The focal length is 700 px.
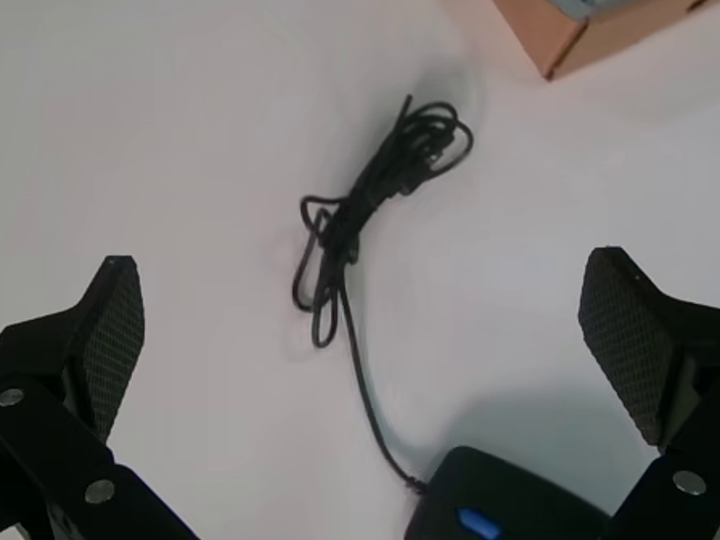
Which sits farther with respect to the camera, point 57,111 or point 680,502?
point 57,111

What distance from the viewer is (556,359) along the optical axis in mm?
337

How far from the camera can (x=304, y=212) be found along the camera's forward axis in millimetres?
341

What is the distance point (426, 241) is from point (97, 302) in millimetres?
238

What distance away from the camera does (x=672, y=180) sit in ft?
1.21

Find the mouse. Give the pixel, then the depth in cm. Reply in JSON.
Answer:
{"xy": [508, 510], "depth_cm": 30.5}

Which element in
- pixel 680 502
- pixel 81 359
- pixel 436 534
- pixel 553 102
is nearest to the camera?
pixel 680 502

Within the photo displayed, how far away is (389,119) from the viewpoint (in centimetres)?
36.3

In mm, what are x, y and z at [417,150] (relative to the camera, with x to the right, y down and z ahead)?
(27, -59, 343)

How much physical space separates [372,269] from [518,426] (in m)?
0.10

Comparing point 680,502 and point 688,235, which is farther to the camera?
point 688,235

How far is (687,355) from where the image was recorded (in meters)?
0.12

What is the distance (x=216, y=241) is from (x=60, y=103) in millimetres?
112

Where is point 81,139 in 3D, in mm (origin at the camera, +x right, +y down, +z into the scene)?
(-141, -66, 344)

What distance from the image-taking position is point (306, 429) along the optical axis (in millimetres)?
316

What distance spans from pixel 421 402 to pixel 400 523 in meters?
0.05

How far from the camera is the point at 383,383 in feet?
1.07

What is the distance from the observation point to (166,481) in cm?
30.4
